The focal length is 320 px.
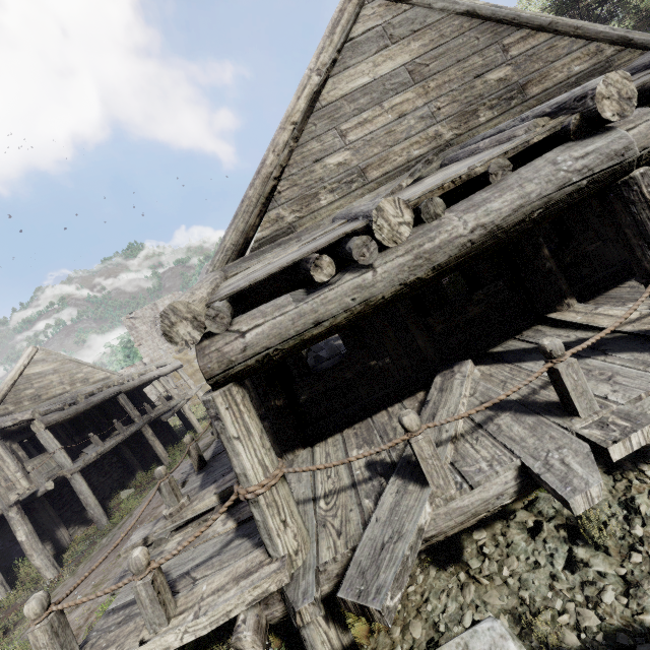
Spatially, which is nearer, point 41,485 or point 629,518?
point 629,518

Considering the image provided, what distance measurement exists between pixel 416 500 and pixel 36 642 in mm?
3797

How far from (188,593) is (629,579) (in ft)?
13.4

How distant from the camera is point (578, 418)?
3.04 meters

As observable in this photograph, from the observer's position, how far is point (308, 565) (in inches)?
118

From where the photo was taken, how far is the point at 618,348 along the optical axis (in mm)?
3684

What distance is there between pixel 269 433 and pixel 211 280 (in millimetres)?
2435

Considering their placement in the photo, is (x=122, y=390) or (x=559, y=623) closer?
(x=559, y=623)

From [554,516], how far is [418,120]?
5.95 metres

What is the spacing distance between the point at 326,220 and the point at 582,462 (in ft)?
14.2

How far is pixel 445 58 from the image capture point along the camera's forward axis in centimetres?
533

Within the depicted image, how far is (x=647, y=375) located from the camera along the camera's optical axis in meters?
3.12

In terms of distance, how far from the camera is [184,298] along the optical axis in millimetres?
3121

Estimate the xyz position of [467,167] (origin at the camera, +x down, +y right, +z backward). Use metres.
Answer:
(-1.57, 1.41, -3.22)

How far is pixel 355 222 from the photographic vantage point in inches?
137

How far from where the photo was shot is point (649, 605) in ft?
8.57

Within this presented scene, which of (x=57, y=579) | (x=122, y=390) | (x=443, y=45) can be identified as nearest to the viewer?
(x=443, y=45)

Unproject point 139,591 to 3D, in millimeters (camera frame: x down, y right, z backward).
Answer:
(2435, -1693, -2969)

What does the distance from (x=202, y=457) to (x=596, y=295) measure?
7951 millimetres

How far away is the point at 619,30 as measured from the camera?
211 inches

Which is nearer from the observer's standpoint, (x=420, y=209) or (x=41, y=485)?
(x=420, y=209)

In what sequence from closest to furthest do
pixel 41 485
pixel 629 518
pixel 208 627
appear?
pixel 208 627, pixel 629 518, pixel 41 485

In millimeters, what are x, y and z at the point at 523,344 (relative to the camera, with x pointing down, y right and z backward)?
(297, 2981, -4879)
